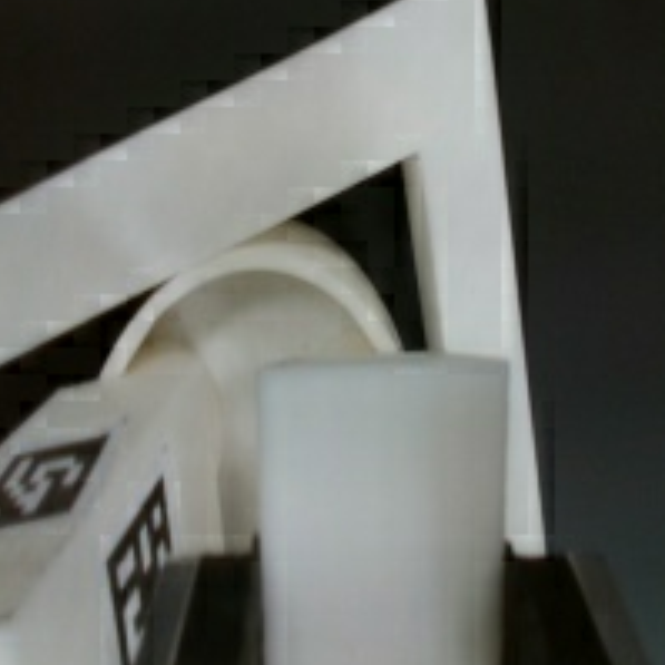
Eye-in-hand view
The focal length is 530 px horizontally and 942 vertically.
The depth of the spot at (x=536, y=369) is 174 mm.
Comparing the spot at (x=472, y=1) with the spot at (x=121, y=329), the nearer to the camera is the spot at (x=472, y=1).
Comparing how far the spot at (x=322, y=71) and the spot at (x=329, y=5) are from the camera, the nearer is the spot at (x=322, y=71).
